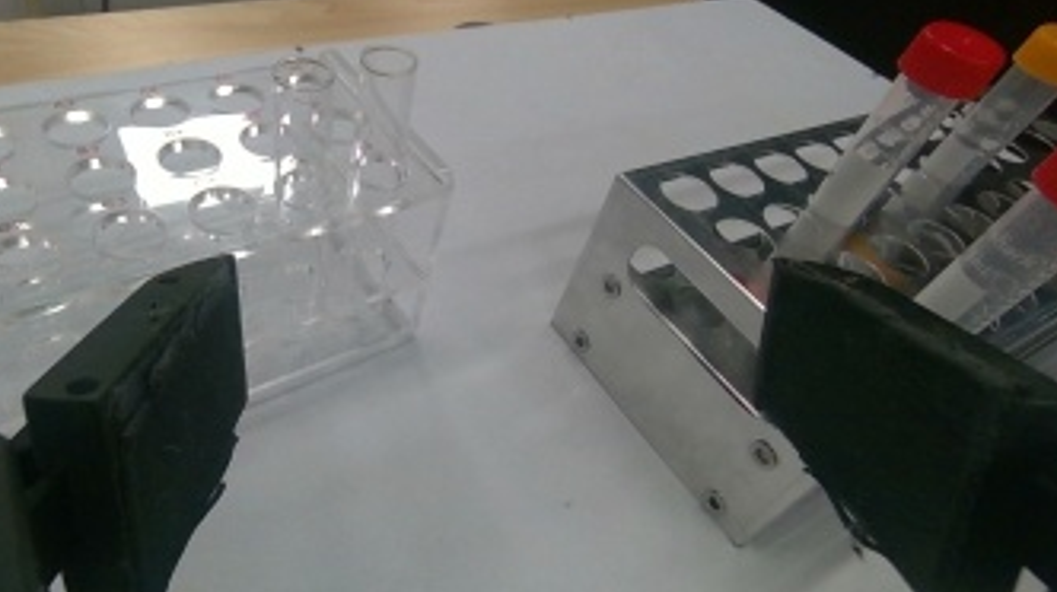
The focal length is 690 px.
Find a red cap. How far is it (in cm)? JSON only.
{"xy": [953, 58], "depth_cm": 17.5}
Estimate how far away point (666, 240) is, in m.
0.208
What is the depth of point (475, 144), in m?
0.350
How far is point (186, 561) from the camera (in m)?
0.187
